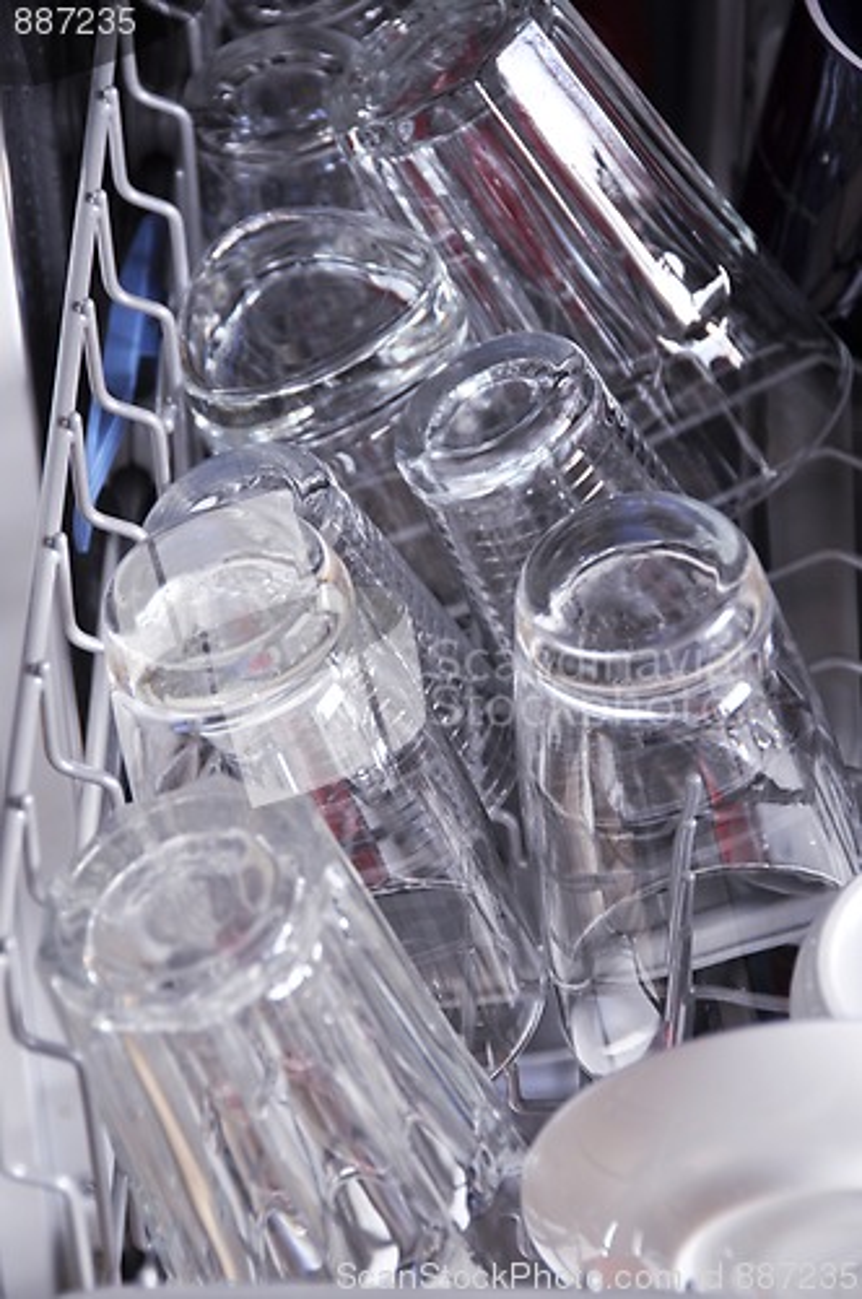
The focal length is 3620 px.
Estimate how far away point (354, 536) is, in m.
0.681
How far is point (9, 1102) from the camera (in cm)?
68.0
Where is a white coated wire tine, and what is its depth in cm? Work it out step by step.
Position in the image: (681, 920)
Endpoints: (673, 1045), (691, 775)
Span in the image = sqrt((691 - 673)**2 + (1045 - 775)**2) = 271 px
Real span ~ 5.0 cm
Distance from the camera = focal length * real span / span in the image = 3620 * 5.0 / 271 = 66.8 cm
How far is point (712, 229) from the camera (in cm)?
76.3
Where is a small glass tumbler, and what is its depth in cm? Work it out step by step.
Position in the image: (318, 731)
Endpoints: (157, 533), (536, 1017)
Span in the image = sqrt((536 - 157)**2 + (1017 - 533)**2) = 615 px
Real span ~ 11.0 cm
Distance from the camera = focal length * real span / span in the image = 3620 * 11.0 / 615 = 64.7 cm
